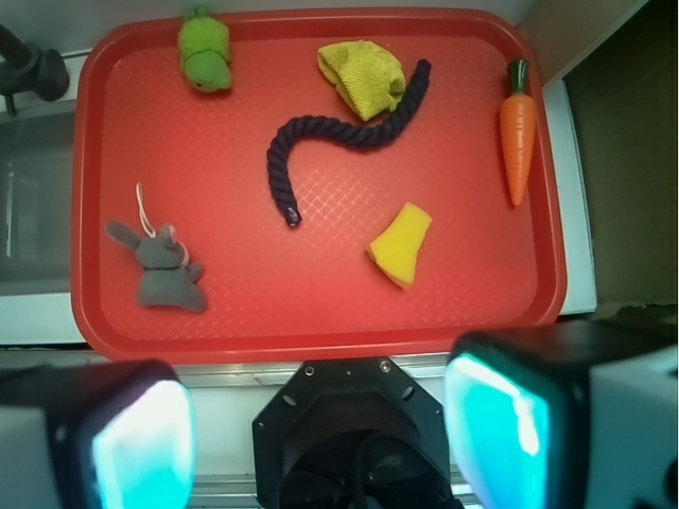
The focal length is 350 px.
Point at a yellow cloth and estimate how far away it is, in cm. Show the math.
Location: (363, 74)
Edge pixels: (340, 42), (395, 110)
Size in pixels = sqrt((395 - 340)**2 + (110 - 42)**2) = 87 px
Real size ~ 7.1 cm
Distance = focal length * real size / size in pixels = 350 * 7.1 / 87 = 28.6 cm
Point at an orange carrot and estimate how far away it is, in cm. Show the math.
Location: (517, 133)
Edge pixels: (501, 133), (535, 133)
Size in pixels = 535 - 501 = 34 px
Real size ~ 2.9 cm
Distance = focal length * real size / size in pixels = 350 * 2.9 / 34 = 29.9 cm
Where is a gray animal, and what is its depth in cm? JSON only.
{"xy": [161, 267], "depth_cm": 26.4}
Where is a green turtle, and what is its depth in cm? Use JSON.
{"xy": [205, 51], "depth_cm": 28.5}
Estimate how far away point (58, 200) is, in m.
0.311
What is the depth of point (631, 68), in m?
0.253
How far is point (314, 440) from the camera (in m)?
0.216
